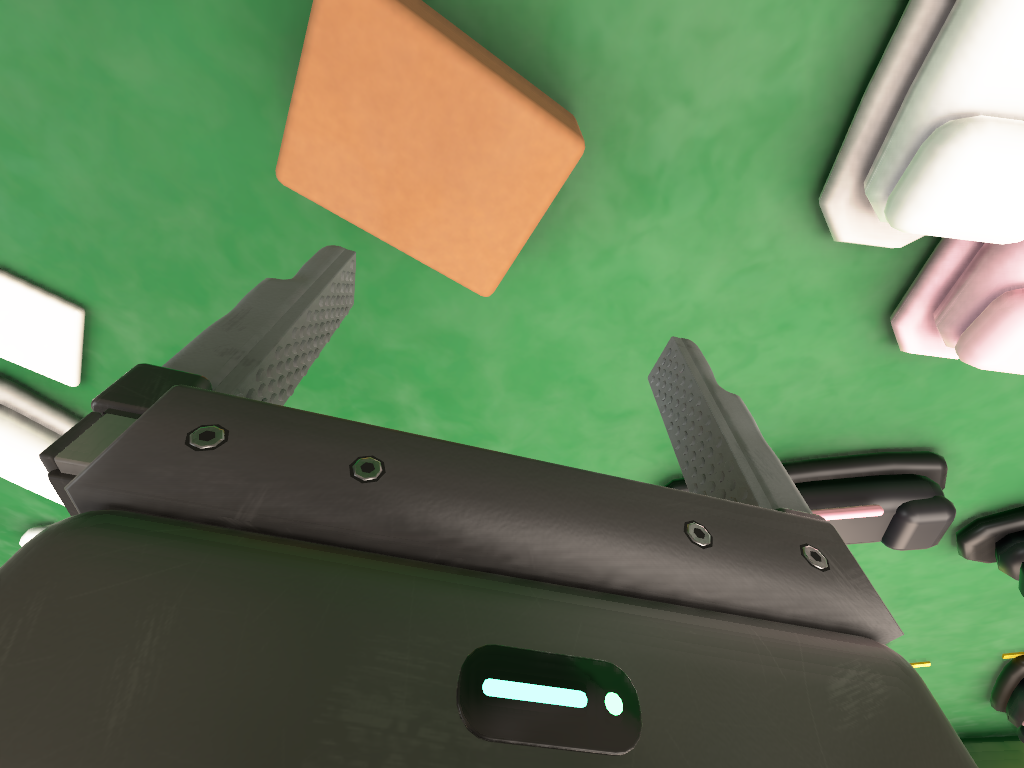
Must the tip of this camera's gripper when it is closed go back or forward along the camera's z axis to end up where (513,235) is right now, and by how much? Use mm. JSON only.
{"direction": "forward", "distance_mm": 80}

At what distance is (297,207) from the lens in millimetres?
307

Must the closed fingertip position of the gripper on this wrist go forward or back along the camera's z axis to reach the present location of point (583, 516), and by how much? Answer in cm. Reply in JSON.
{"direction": "back", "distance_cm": 8.8}

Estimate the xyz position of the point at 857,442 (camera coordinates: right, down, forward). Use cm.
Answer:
(34.2, 5.8, 42.3)

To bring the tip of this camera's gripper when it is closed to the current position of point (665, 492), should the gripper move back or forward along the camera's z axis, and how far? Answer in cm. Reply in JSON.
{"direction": "back", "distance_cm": 8.0}

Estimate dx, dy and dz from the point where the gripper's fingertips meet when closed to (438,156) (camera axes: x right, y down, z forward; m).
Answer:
(-0.037, -0.088, 0.057)

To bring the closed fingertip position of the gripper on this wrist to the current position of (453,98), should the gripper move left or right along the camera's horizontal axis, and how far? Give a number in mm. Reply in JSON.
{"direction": "left", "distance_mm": 27}

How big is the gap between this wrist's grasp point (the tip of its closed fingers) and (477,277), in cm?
10.6

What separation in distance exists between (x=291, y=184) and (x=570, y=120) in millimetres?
149

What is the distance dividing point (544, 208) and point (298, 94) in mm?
125

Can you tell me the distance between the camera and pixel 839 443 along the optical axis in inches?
16.74

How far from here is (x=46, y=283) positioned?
35.9 cm

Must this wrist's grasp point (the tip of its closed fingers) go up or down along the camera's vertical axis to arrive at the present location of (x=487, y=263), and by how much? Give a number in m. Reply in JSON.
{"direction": "up", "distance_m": 0.045}

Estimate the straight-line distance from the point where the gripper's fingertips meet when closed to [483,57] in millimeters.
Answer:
144

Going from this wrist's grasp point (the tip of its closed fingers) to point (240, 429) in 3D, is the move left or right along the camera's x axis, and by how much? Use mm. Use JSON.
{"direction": "left", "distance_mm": 38}

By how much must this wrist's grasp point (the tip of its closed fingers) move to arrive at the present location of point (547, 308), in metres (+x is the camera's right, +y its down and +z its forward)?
(0.028, -0.039, 0.197)

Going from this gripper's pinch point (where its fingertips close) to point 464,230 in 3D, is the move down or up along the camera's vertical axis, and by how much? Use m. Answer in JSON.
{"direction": "up", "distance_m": 0.060}

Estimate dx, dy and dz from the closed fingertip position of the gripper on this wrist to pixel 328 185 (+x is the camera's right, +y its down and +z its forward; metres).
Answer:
(-0.095, -0.079, 0.069)

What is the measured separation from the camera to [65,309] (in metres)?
0.363

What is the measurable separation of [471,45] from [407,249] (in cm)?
10.3
